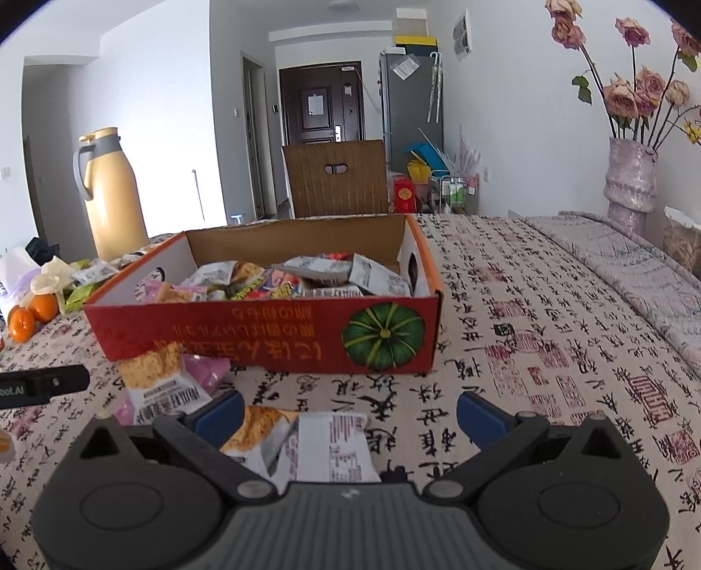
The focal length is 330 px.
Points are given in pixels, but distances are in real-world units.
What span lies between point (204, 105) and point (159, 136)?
1.723 ft

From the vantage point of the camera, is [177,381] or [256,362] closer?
[177,381]

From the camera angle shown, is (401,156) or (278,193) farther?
(278,193)

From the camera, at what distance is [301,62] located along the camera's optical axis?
11.784ft

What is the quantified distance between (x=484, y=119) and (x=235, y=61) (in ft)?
8.46

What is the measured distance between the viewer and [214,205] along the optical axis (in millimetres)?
2621

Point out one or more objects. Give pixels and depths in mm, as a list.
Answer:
- orange packet (160,382): 190 mm
- red cardboard box (271,339): 239 mm
- wooden chair (336,178): 1169 mm
- orange-and-white packet (257,432): 174 mm
- pink packet (205,372): 232 mm

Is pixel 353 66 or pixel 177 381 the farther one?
pixel 353 66

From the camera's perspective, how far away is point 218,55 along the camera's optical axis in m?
2.05

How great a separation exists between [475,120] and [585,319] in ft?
6.61

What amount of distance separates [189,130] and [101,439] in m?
3.06

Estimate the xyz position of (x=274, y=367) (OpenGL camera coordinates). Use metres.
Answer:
(-0.062, -0.041, -0.257)

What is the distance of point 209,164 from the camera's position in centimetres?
242.9

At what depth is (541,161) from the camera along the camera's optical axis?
1063mm

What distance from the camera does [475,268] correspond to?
422 millimetres

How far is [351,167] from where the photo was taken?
3.843 feet

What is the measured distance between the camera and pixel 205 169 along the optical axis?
244.7cm

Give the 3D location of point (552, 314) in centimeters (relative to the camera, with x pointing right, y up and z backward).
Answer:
(22.3, 0.3, -31.3)
